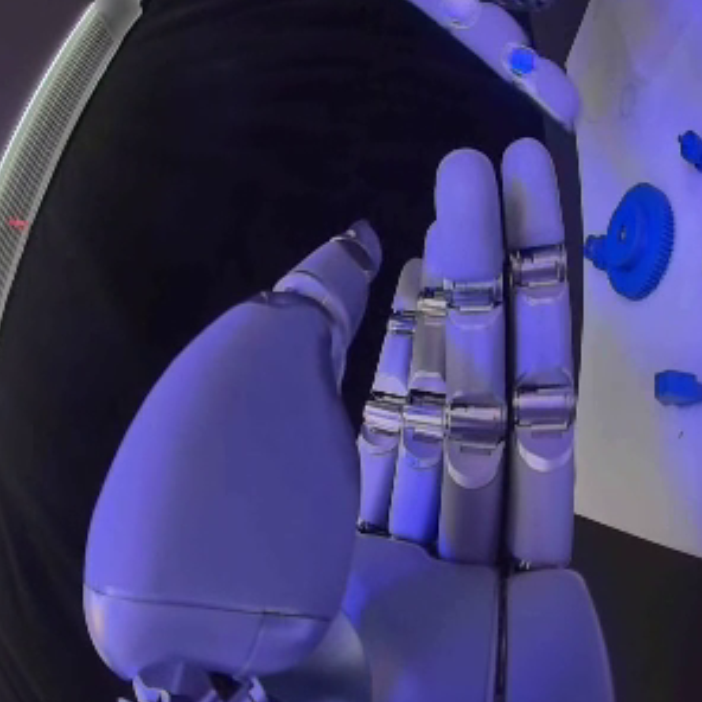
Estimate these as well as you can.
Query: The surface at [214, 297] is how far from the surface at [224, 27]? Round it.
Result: Approximately 31 inches.
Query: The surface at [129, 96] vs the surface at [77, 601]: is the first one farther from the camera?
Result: yes
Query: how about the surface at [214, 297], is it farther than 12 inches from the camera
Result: yes
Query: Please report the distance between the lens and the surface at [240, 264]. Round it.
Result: Around 25 inches.
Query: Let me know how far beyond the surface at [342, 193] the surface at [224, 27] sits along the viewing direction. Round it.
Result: Looks like 7 inches.
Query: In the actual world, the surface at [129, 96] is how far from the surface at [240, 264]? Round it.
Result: Somewhere around 32 inches.
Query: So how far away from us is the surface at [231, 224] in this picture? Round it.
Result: Somewhere near 26 inches.
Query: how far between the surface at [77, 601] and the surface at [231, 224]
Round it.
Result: About 34 inches.
